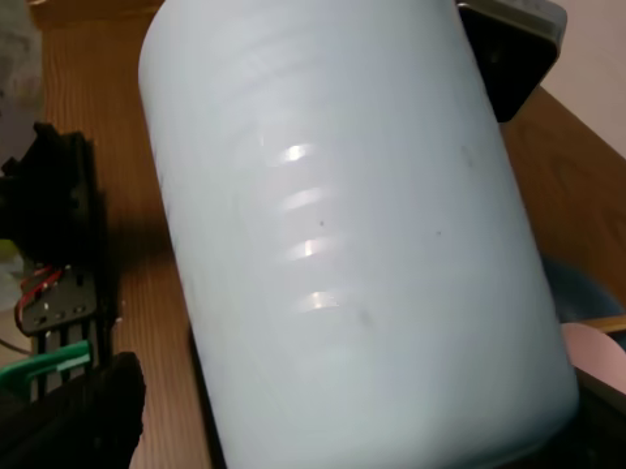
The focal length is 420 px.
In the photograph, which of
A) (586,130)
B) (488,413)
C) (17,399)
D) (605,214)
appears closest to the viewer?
(488,413)

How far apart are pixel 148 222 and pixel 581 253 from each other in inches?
21.02

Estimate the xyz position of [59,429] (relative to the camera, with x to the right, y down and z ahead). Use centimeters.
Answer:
(-4.0, 3.1, 6.7)

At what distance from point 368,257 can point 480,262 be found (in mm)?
18

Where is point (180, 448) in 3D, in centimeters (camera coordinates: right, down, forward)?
(-11.6, 18.9, 37.4)

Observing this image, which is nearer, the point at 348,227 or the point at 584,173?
the point at 348,227

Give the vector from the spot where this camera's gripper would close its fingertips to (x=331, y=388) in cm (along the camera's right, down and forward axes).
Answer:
(0.1, -1.1, -3.1)

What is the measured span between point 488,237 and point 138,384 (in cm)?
8.0

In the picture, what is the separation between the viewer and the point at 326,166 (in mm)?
68

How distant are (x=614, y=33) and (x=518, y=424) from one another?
72.4cm

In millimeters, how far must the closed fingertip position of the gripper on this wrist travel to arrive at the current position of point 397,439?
36

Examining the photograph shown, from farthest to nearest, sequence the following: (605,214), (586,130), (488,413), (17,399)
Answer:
(586,130) → (605,214) → (17,399) → (488,413)

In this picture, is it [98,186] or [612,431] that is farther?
[98,186]

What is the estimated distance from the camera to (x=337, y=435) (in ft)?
0.205

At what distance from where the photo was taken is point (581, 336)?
14.02 inches

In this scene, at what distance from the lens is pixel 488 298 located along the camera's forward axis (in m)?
0.064

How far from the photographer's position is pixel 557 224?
1.761 feet

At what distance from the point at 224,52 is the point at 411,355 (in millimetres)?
61

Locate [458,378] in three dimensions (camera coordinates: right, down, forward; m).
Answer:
(0.021, 0.021, 0.061)

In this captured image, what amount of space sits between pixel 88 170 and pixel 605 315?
24.89 inches

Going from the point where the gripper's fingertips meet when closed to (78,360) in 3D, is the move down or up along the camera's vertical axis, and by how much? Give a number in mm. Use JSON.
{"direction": "down", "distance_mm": 83}

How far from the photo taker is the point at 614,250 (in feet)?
1.683

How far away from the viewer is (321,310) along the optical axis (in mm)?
66

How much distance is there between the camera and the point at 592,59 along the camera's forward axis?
623mm

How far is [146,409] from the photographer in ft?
1.293

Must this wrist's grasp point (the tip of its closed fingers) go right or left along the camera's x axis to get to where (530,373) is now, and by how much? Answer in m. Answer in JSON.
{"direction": "right", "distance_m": 0.031}

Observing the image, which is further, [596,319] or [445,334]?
[596,319]
